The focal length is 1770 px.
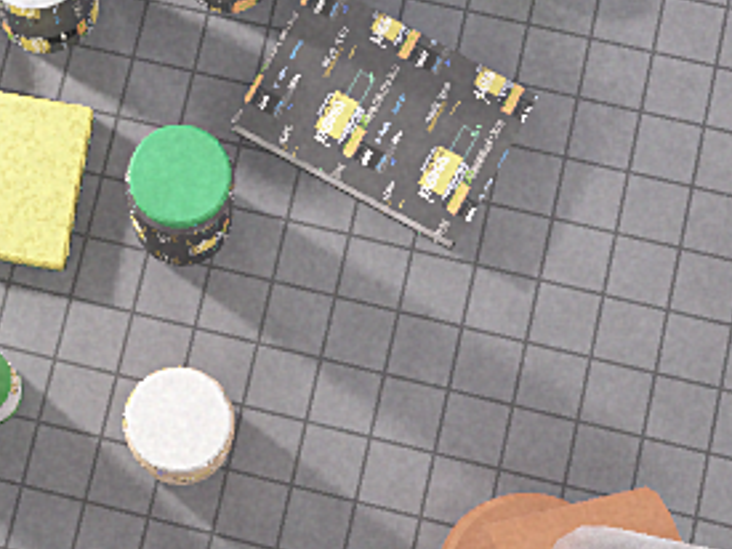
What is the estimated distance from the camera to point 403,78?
1231mm

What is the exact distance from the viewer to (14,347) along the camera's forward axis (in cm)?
120.3

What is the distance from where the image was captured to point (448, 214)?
3.997 feet

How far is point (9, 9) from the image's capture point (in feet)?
3.767

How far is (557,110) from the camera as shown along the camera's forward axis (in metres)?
1.265

